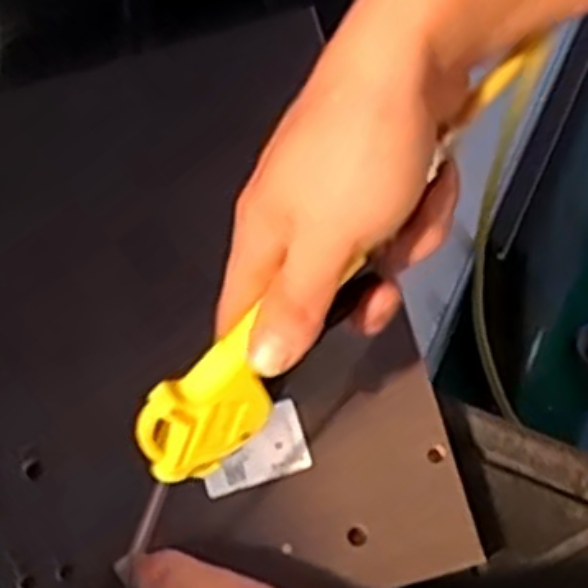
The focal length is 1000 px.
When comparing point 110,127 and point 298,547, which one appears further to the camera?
point 110,127

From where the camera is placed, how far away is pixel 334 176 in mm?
360

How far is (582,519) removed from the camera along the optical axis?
546 millimetres

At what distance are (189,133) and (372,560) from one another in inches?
11.01

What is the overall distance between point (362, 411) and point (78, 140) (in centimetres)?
23.8

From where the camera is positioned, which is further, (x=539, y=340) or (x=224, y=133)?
(x=539, y=340)

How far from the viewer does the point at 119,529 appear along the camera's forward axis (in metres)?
0.55

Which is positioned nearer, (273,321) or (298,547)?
(273,321)

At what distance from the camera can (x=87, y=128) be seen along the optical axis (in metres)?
0.63

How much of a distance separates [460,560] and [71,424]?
0.772 feet

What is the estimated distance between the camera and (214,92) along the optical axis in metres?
0.64

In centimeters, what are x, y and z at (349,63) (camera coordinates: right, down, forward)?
(2.0, -7.9, 36.1)

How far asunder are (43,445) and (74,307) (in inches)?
3.28

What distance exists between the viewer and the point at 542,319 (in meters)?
1.45

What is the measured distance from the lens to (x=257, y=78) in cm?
63.5

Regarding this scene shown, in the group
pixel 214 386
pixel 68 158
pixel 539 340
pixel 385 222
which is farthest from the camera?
pixel 539 340

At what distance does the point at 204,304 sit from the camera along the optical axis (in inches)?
23.63

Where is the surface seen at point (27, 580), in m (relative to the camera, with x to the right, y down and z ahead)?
(-0.148, 0.158, 0.543)

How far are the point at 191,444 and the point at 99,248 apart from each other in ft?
0.70

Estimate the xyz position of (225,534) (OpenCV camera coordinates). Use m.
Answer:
(-0.038, 0.132, 0.539)

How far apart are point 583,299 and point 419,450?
997mm

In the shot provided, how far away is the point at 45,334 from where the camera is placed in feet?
1.94

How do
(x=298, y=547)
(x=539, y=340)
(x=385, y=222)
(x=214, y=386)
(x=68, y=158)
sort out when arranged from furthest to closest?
(x=539, y=340) → (x=68, y=158) → (x=298, y=547) → (x=214, y=386) → (x=385, y=222)
